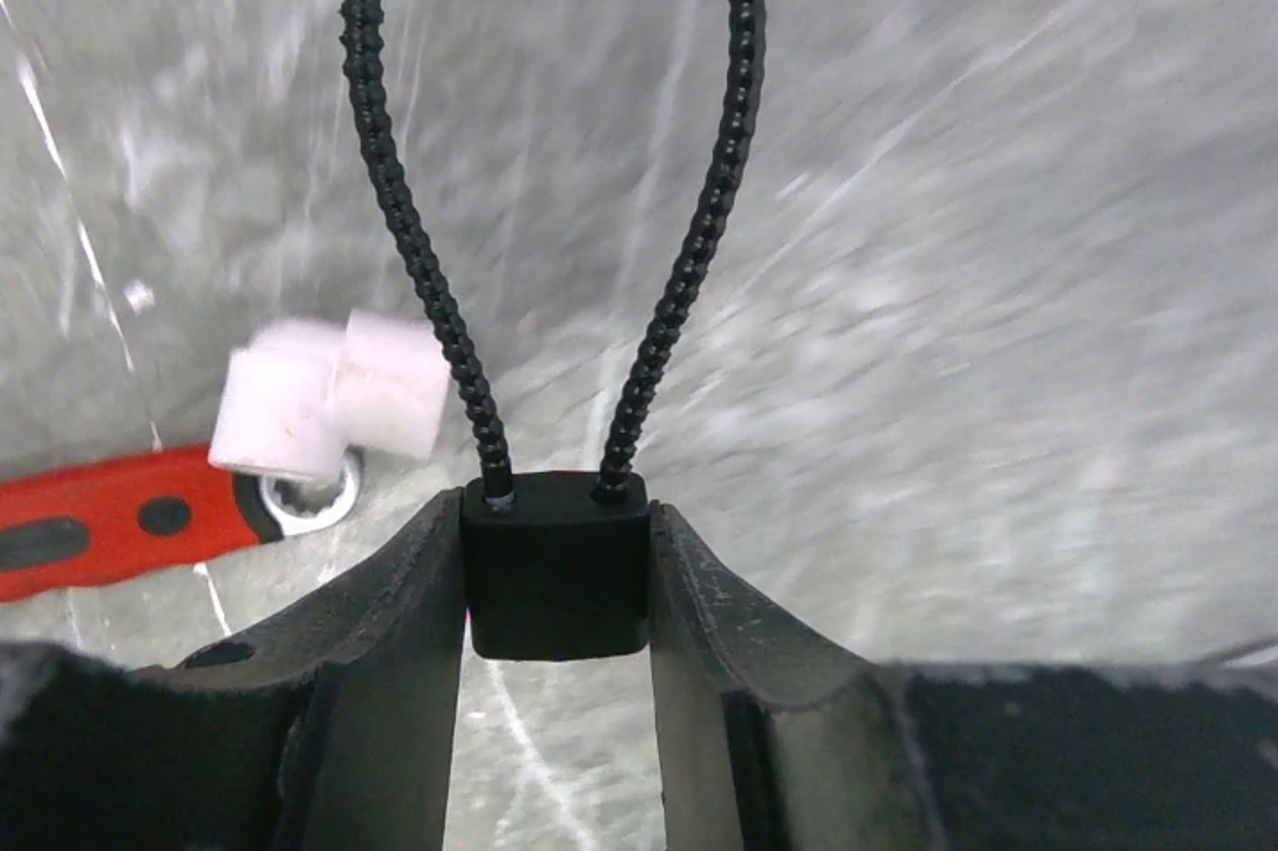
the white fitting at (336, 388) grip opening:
6cm
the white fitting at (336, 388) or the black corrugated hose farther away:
the white fitting
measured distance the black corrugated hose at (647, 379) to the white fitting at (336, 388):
11cm
